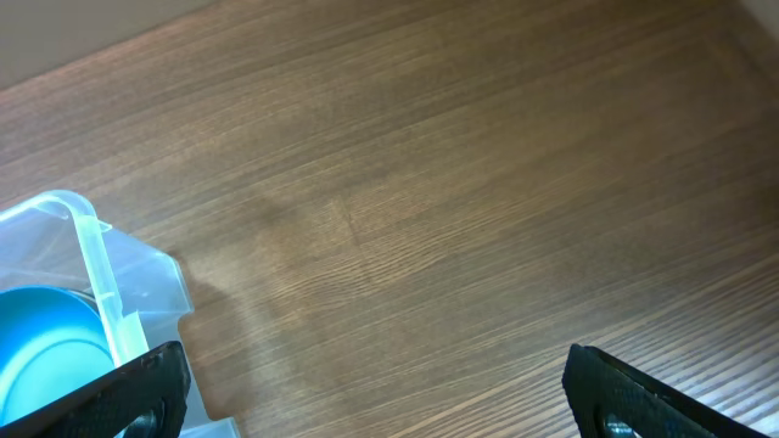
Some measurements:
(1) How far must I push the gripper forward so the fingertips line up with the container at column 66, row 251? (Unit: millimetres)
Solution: About 199 mm.
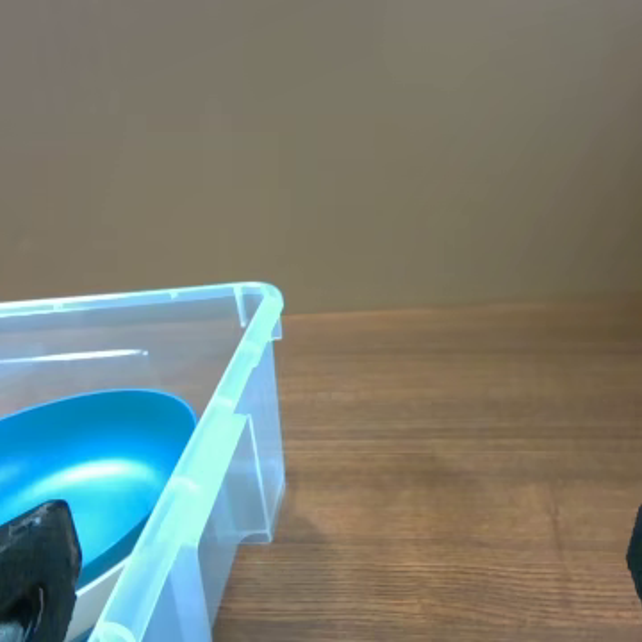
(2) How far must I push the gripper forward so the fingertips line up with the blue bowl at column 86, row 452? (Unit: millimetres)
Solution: About 231 mm.
